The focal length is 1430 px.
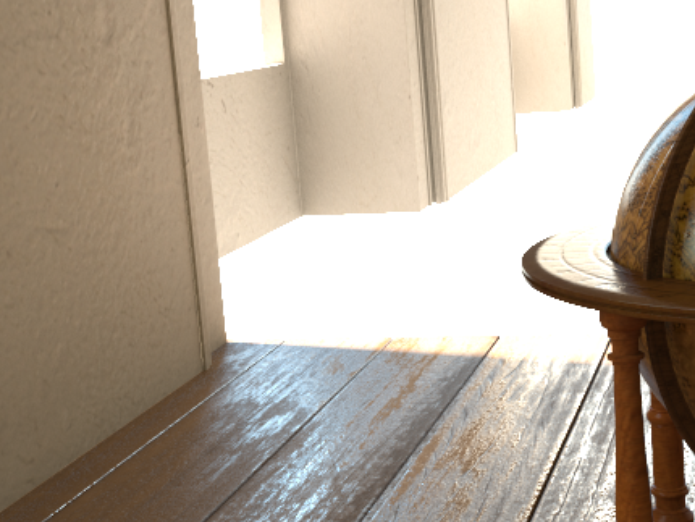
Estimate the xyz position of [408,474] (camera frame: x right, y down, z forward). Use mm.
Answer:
(199, 698, 4702)

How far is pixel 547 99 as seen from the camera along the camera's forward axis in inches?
703

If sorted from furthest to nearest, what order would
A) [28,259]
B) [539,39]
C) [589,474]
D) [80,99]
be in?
[539,39], [80,99], [28,259], [589,474]

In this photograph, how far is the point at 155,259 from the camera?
587 centimetres

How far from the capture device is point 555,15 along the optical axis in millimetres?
17631

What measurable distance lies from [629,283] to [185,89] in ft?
13.4

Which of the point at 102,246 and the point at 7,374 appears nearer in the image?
the point at 7,374

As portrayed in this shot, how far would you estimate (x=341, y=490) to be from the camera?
4.61 meters

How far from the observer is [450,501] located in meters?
4.42

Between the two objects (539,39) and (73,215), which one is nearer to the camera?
(73,215)

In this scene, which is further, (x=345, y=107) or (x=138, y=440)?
(x=345, y=107)

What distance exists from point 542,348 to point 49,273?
2222 mm

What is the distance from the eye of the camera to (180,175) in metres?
6.13

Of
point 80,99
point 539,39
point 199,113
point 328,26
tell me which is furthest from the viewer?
point 539,39

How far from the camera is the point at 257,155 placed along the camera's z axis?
984 centimetres

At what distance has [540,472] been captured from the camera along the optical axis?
4600mm

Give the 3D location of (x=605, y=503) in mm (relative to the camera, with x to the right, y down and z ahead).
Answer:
(775, 728, 4292)

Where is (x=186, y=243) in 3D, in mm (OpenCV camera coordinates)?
(-687, -77, 6172)

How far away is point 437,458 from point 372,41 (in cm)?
588

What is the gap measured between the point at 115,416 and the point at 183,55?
1.77 metres

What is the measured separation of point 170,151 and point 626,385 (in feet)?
12.1

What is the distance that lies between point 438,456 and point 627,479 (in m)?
2.21

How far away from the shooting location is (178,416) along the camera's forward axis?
18.5 ft
